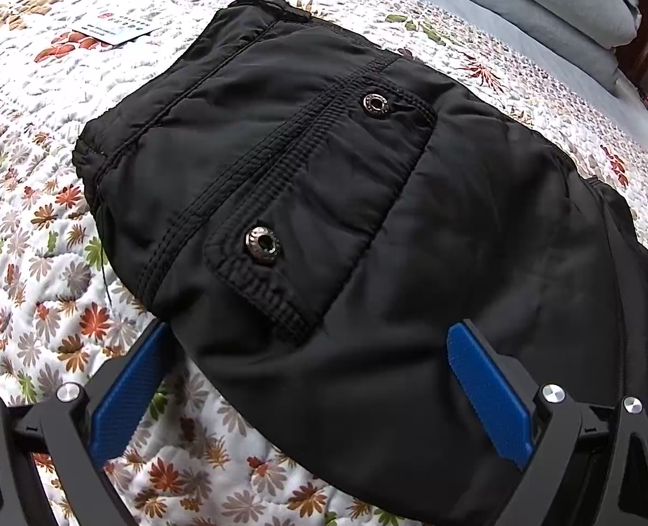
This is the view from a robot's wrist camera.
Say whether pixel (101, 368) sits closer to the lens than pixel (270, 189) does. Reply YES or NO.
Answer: YES
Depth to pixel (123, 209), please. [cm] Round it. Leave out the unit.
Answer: 10
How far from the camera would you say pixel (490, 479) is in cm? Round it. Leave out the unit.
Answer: 10
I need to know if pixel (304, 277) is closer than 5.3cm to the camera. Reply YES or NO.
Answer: NO
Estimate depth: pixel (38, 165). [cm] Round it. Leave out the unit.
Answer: 12
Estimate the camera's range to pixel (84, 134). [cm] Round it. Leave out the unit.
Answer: 11
